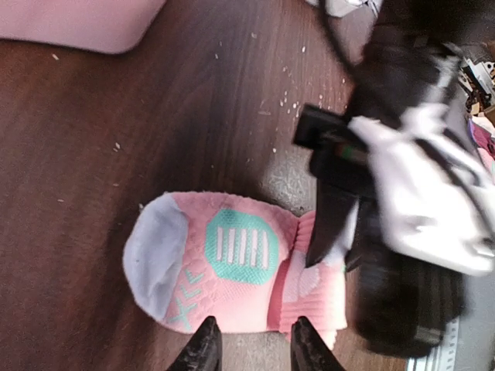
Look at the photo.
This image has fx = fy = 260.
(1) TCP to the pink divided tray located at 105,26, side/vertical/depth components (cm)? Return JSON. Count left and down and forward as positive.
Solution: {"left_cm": 14, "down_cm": -15, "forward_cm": 17}
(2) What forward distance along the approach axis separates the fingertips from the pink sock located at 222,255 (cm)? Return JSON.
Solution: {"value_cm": 6}
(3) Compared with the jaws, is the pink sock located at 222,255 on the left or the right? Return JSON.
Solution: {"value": "left"}
